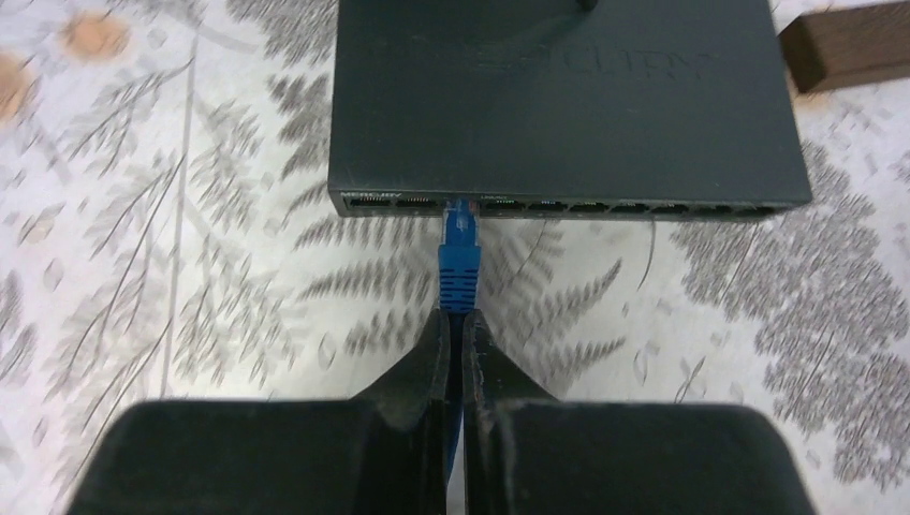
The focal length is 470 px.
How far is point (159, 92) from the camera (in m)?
0.164
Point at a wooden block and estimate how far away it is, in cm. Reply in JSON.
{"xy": [845, 47], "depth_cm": 18.3}
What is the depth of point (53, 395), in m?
0.138
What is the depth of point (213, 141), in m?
0.162
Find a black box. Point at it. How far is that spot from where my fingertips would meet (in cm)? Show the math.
Where the fingertips would meet: pixel (456, 320), depth ≈ 14.9 cm
Black box: pixel (536, 107), depth ≈ 14.1 cm
Ahead = object depth - fingertip depth = 14.1 - 14.9 = -0.8 cm
Right of the fingertips ≈ 2.4 cm
Down from the fingertips ≈ -6.5 cm
Total distance = √(ahead² + right² + down²) = √((-0.8)² + 2.4² + (-6.5)²) = 7.0 cm
